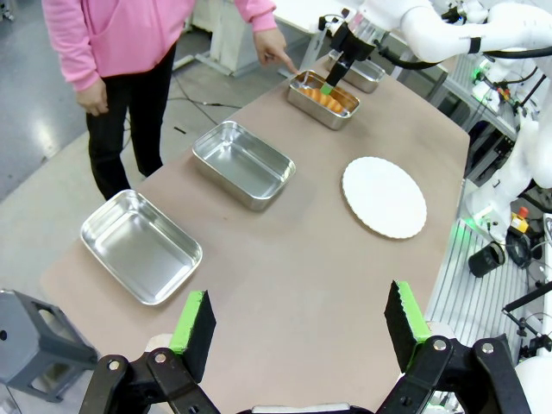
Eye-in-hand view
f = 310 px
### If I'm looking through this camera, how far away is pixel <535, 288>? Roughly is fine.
About 0.92 metres from the camera.

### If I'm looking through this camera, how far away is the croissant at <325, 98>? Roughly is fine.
About 0.79 metres from the camera.

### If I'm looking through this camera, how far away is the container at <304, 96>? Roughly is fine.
About 0.75 metres from the camera.

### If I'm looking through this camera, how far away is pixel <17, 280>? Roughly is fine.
About 1.08 metres from the camera.

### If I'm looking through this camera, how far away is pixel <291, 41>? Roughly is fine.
About 2.47 metres from the camera.

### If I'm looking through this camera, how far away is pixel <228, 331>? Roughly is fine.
About 0.46 metres from the camera.

